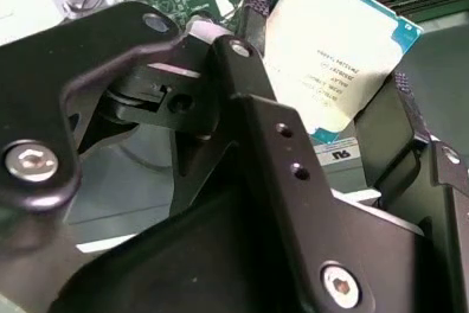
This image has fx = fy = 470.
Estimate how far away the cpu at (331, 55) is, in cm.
15.0
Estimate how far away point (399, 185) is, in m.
0.12
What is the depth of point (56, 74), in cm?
8.0
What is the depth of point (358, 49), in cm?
14.6
